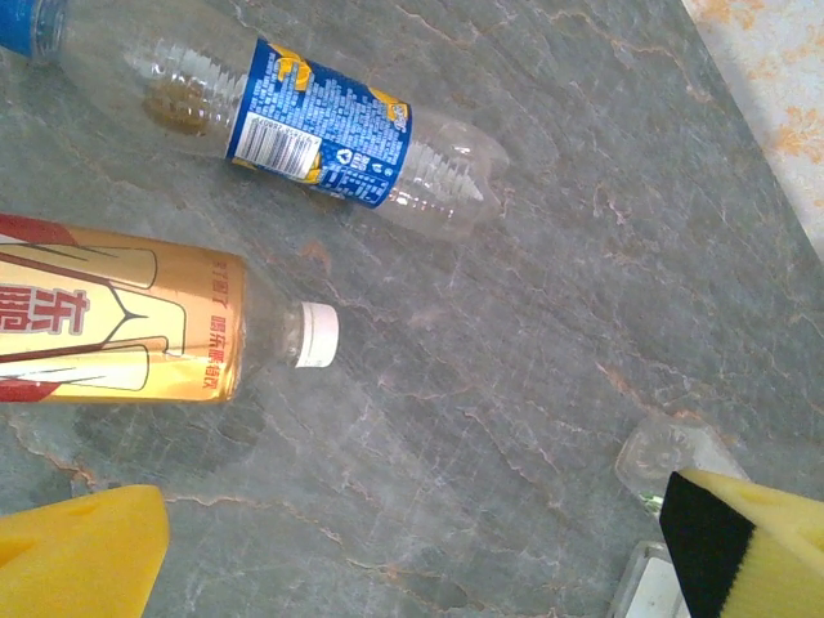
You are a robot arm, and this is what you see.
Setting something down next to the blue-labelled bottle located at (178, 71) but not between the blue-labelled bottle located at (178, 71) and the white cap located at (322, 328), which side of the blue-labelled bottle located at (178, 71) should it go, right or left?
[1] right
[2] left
2
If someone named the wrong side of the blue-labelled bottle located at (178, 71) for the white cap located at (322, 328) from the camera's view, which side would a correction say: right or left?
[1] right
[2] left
1
